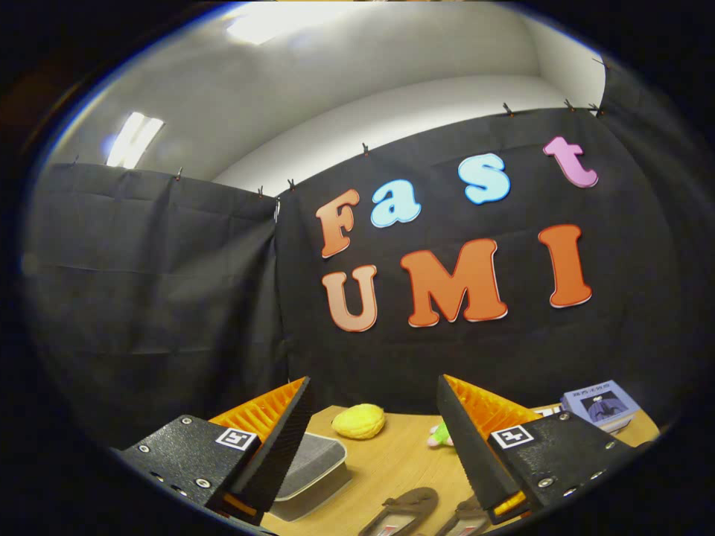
Question: Give me the depth of the surface at (334, 317). In millimetres, please.
Answer: 1125 millimetres

Question: Tell me the distance between the camera and the small pink-and-green toy near (440, 435). In millimetres, please.
Answer: 448 millimetres

Question: The surface at (243, 153) closer than the surface at (477, 108)? Reply YES or NO.
Answer: NO

Question: Tell me the distance from the viewpoint to the surface at (457, 140). In millimetres, please.
Answer: 919 millimetres

Question: Give me the range from the camera to the surface at (279, 104). In millimetres, please.
Answer: 2227 millimetres

Question: What is the depth value of the surface at (230, 365)? In millimetres, please.
Answer: 942 millimetres

Question: distance between the surface at (477, 108) and the small pink-and-green toy near (440, 435)? In millimetres, please.
Answer: 2489 millimetres

Question: I want to know how far the surface at (445, 279) is from the camera. In millimetres, please.
Answer: 845 millimetres

